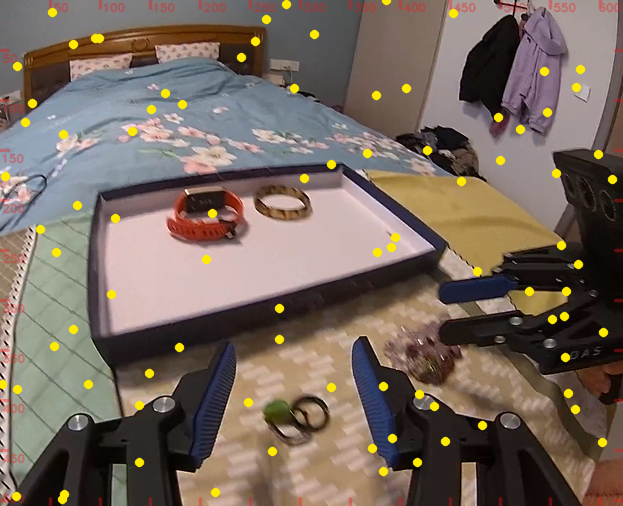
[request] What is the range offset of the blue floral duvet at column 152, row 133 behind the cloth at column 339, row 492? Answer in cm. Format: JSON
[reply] {"value_cm": 48.8}
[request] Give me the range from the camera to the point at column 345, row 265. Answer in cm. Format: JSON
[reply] {"value_cm": 26.9}
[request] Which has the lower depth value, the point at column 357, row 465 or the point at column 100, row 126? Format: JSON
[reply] {"value": "point at column 357, row 465"}
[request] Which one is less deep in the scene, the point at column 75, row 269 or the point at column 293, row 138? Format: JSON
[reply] {"value": "point at column 75, row 269"}
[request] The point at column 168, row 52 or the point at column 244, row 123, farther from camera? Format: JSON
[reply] {"value": "point at column 168, row 52"}
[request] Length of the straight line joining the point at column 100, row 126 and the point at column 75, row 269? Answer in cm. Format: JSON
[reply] {"value_cm": 67.8}
